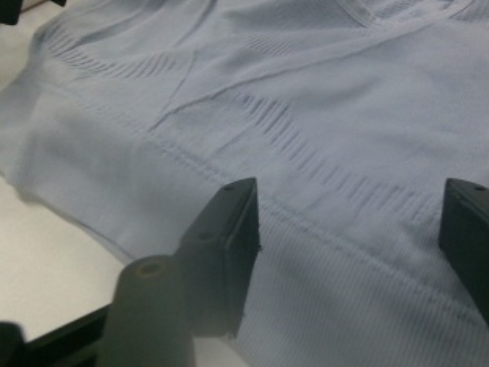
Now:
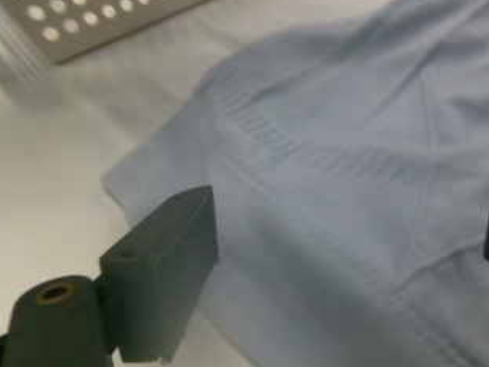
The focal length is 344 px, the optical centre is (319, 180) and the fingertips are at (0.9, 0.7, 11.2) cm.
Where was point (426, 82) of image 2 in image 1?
[217, 8]
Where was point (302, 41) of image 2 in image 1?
out of view
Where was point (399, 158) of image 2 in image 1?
[173, 54]
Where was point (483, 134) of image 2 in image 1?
[248, 32]
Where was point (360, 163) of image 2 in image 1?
[150, 66]
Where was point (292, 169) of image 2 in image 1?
[97, 79]
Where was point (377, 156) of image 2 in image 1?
[160, 58]
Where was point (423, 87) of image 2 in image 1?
[215, 12]
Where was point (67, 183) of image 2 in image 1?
out of view
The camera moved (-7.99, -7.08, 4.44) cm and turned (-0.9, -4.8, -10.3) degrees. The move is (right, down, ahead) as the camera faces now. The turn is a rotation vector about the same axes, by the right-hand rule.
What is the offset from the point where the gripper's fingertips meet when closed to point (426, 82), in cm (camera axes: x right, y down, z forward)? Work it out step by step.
Match in image 1: (217, 8)
Lens distortion: small
Without the rotation = (217, 8) rotated by (0.9, 4.8, 10.3) degrees = (279, -9)
Shift in x = 279 − 426 = -147 px
Pixels from centre = 279 − 319 = -40 px
Depth = (focal length × move right − pixels from centre × move ahead) / shift = (344 × (-7.99) − (-40) × 4.44) / (-147) = (-2748.56 − (-177.6)) / (-147) = -2570.96 / (-147) = 17.5 cm
Right of the camera = (x − centre x) × depth / focal length = (426 − 319) × 17.5 / 344 = 5.4 cm
Down from the camera = (y − centre y) × depth / focal length = (82 − 180) × 17.5 / 344 = -5.0 cm
Offset = (right, down, depth) − fingertips = (5.4, -5.0, 17.5) − (0.9, 0.7, 11.2) = (4.5, -5.7, 6.3) cm
If I closed now, would that point be between the fingertips? no
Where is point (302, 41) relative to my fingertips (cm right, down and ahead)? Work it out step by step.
Match in image 1: out of view, so can't triangulate
Depth ≈ 19.5 cm
Right of the camera = (x − centre x) × depth / focal length = (302 − 319) × 19.5 / 344 = -1.0 cm
Down from the camera = (y − centre y) × depth / focal length = (41 − 180) × 19.5 / 344 = -7.9 cm
Offset = (right, down, depth) − fingertips = (-1.0, -7.9, 19.5) − (0.9, 0.7, 11.2) = (-1.9, -8.6, 8.3) cm
If I closed now, would that point be between the fingertips? no
